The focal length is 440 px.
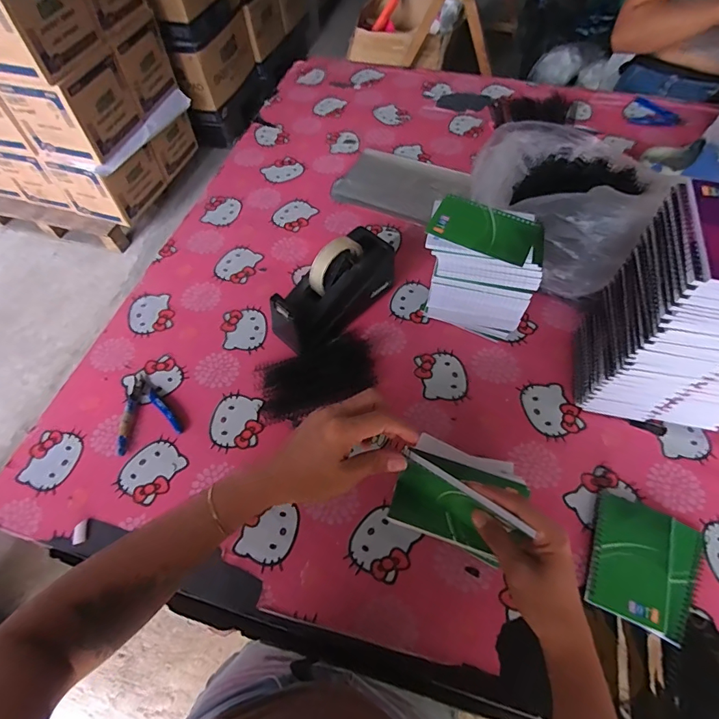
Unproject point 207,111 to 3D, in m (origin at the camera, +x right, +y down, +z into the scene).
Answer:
(-0.846, -1.383, 2.432)

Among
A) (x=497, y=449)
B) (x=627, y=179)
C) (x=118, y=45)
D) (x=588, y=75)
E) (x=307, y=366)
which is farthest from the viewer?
(x=588, y=75)

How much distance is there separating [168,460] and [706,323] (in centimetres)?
64.4

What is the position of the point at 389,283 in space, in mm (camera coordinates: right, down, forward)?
(48, -124, 706)

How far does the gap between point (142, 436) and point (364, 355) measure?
337 millimetres

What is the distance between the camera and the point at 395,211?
86.8 centimetres

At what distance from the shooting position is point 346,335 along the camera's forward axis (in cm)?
68.7

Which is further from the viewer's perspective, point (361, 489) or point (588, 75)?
point (588, 75)

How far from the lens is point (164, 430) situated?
61.8 cm

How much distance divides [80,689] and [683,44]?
212.2 cm

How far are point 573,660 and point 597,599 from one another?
0.589ft

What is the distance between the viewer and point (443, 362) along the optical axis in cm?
66.8

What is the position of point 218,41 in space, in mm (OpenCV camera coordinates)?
(-749, -1690, 2321)

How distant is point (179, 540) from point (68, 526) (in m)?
0.292

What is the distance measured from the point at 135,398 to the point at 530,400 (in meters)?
0.577

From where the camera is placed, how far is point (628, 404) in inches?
22.61

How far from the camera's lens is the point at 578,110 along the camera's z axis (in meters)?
1.010

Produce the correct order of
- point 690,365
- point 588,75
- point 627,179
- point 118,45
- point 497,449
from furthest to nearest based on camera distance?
point 588,75
point 118,45
point 627,179
point 497,449
point 690,365

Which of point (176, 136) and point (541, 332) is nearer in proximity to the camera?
point (541, 332)

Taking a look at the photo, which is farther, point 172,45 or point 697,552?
point 172,45

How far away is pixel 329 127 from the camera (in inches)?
40.23

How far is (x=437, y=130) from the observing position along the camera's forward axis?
39.85 inches

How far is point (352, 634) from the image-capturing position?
19.27 inches
